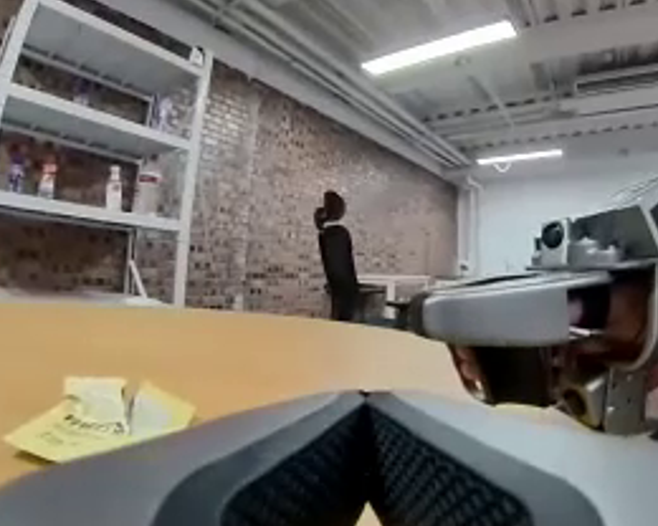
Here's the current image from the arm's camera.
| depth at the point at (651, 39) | 2.17 metres. |
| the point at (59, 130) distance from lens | 1.70 metres. |
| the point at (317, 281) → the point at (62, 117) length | 2.55 metres. |
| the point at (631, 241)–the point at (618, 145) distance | 5.42 metres. |
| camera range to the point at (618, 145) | 4.02 metres. |
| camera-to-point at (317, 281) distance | 3.62 metres. |
